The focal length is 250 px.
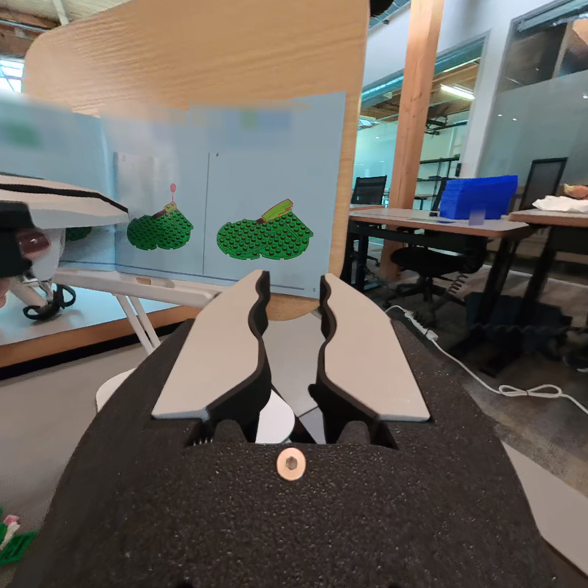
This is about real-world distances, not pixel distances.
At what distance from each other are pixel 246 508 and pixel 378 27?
5.159m

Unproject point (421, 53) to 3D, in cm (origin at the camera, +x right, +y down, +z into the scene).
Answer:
(101.1, -190.4, 195.5)

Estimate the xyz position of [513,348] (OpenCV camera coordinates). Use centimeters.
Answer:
(128.5, 32.1, 144.7)

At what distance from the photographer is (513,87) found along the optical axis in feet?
8.467

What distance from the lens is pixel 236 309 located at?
97 mm

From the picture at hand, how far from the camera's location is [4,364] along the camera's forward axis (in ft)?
1.106

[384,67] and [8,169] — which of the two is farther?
[384,67]

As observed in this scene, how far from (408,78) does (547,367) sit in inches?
93.81

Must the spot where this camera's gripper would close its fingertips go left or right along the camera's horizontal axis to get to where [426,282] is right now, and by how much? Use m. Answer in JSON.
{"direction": "right", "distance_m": 1.038}

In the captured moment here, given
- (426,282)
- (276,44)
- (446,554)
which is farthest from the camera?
(426,282)

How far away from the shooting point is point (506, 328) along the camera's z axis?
4.700 ft

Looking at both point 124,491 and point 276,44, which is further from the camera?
point 276,44

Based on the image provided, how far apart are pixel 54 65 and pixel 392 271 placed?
9.089 ft

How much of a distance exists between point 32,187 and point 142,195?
6.5 centimetres

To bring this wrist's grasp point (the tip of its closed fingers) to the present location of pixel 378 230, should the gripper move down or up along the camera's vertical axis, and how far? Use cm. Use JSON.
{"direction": "up", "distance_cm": 41.7}

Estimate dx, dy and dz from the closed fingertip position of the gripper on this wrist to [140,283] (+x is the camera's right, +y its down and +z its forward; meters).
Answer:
(-0.132, 0.001, 0.068)

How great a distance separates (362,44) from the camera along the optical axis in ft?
0.476

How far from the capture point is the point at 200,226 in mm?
189

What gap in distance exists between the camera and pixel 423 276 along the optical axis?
1.876 meters

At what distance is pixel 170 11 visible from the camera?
0.183 meters

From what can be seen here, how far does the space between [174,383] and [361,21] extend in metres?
0.212

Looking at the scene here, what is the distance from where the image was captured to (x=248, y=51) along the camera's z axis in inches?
6.61

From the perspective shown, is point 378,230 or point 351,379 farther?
point 378,230

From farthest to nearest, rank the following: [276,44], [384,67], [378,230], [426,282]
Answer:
[384,67], [426,282], [378,230], [276,44]

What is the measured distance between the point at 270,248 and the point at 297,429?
0.200m

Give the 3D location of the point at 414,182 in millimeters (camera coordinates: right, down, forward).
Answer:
(1150, -1071, 2360)

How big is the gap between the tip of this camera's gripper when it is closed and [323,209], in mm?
52
